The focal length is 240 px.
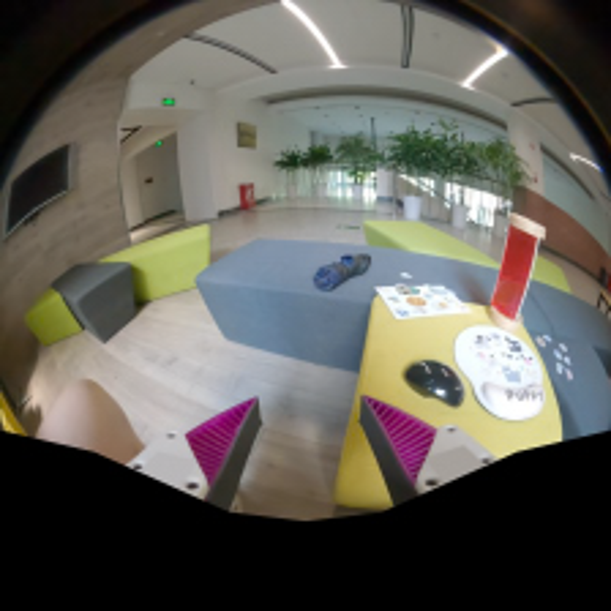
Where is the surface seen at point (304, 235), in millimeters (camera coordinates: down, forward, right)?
(-833, 2808, -23)

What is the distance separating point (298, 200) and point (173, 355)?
5481 mm

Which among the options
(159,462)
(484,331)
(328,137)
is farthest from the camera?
(328,137)

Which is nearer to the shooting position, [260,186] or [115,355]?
[115,355]

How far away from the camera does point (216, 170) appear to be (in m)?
4.149

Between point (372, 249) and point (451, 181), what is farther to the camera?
point (451, 181)

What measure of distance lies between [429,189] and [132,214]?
8001 millimetres

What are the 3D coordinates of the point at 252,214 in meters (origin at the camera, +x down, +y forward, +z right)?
(-1.832, 4.502, -1.084)

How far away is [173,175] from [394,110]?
6.451 meters

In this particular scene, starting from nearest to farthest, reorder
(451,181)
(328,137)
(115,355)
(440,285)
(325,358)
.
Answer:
(440,285), (325,358), (115,355), (451,181), (328,137)

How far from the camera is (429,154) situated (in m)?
3.024

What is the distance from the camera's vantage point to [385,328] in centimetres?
44.3

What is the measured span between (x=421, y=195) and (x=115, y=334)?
5380 millimetres

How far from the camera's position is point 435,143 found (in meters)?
2.902

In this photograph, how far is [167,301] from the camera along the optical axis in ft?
4.753

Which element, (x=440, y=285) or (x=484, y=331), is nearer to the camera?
(x=484, y=331)

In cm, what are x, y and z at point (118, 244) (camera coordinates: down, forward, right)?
(-76.0, 220.8, -234.5)

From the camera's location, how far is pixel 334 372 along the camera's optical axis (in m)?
0.879

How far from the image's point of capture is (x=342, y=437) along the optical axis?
24.84 inches

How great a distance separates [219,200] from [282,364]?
15.331 ft

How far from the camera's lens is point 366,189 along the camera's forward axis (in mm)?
5468

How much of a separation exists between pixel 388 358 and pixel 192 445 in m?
0.345

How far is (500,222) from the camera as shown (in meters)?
3.297
